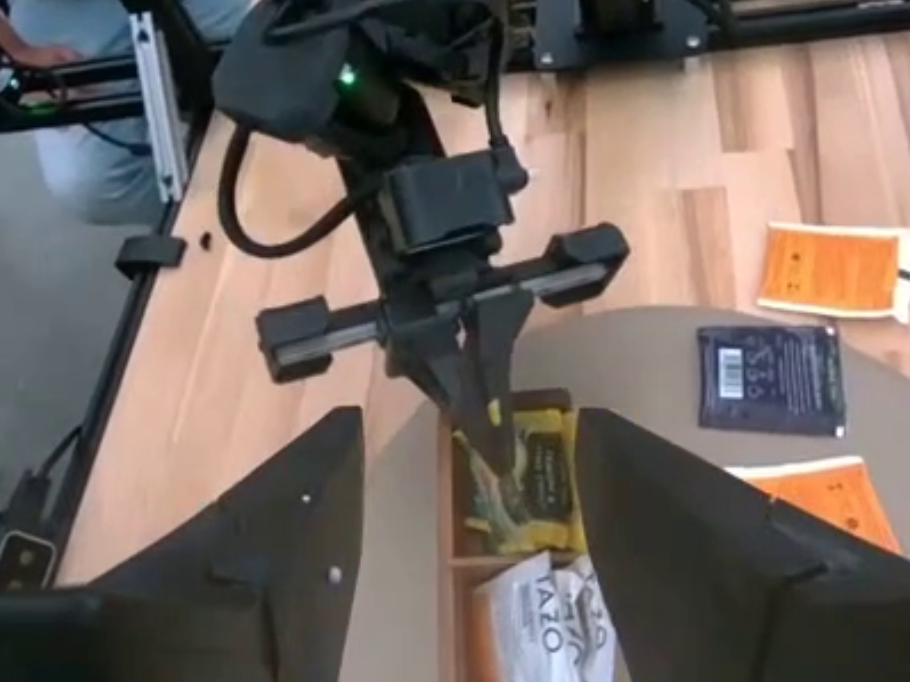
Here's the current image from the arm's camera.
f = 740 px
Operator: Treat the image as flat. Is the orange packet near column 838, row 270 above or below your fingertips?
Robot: above
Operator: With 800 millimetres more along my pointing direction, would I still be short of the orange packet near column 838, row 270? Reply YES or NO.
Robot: NO
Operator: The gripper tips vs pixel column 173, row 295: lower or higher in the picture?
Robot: lower
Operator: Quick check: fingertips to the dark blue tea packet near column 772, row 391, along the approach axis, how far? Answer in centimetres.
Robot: 27.7
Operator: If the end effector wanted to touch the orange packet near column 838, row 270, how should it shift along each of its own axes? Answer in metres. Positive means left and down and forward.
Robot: (-0.248, 0.076, 0.328)
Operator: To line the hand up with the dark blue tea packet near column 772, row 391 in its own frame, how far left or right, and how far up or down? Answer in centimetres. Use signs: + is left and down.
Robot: (-19.4, 13.1)
